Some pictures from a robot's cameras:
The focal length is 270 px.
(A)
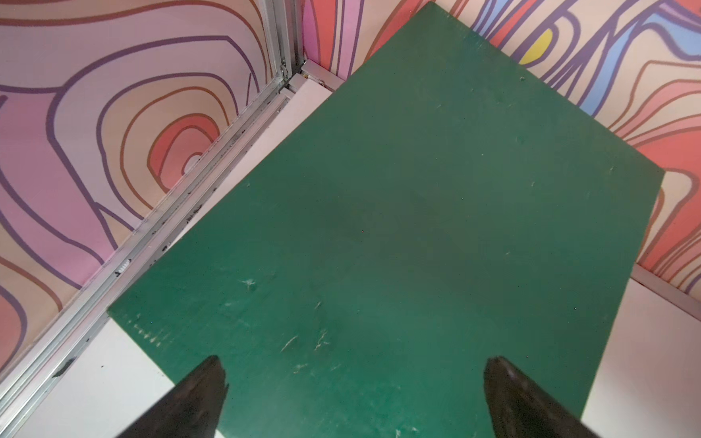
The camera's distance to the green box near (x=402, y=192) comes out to 18.9 cm.
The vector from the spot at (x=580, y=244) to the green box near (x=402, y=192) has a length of 13.7 cm.
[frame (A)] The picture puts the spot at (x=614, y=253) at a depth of 19.7 cm.
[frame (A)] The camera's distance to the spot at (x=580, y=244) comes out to 19.5 cm.
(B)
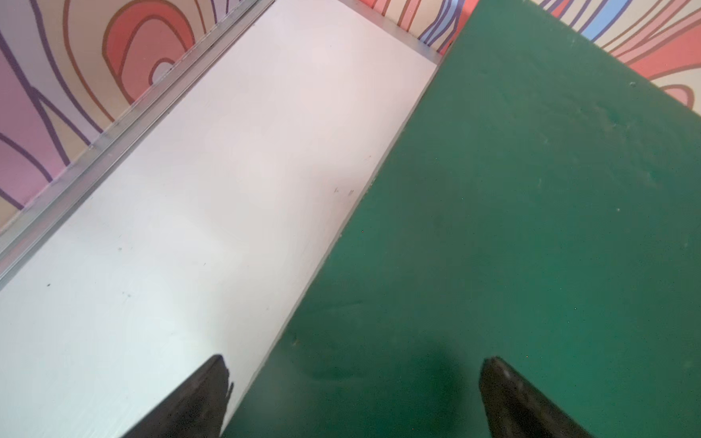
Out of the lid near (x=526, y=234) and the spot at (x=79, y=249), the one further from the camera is the spot at (x=79, y=249).
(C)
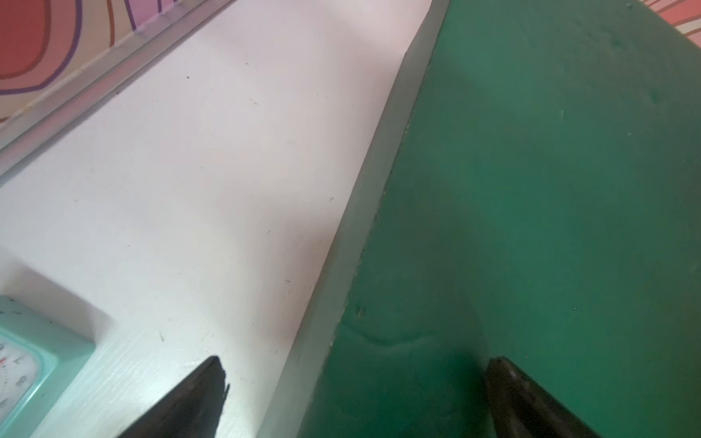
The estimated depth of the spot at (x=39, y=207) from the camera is 16.8 cm.
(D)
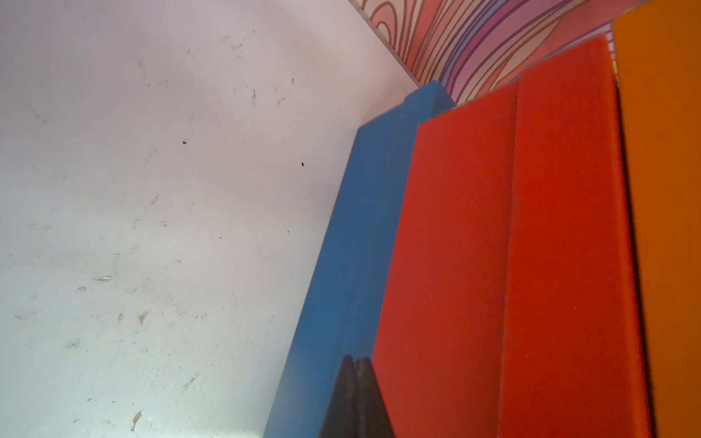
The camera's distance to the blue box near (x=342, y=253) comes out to 26.2 cm.
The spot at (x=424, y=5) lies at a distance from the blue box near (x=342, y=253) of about 36.1 cm.
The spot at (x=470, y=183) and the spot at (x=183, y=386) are 25.2 cm apart.
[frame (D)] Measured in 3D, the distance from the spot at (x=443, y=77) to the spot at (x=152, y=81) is 43.6 cm.
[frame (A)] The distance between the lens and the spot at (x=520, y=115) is 22.4 cm.
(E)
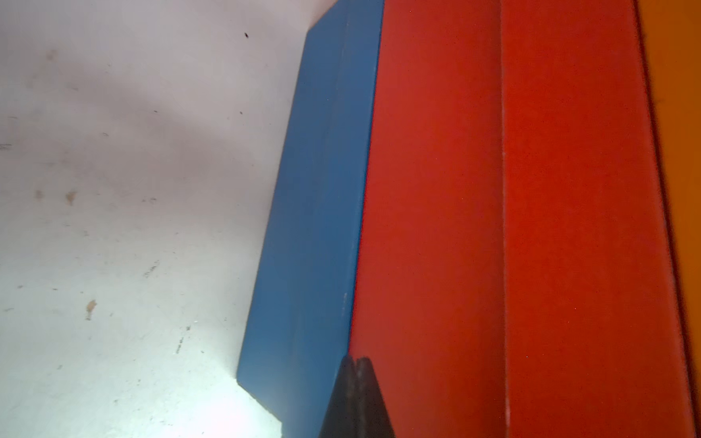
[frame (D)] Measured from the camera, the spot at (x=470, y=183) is 18.2 cm away.
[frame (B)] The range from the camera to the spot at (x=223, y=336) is 19.7 cm.
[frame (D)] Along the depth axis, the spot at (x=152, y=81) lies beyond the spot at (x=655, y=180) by 9.0 cm.
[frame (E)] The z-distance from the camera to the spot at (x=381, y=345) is 12.3 cm.
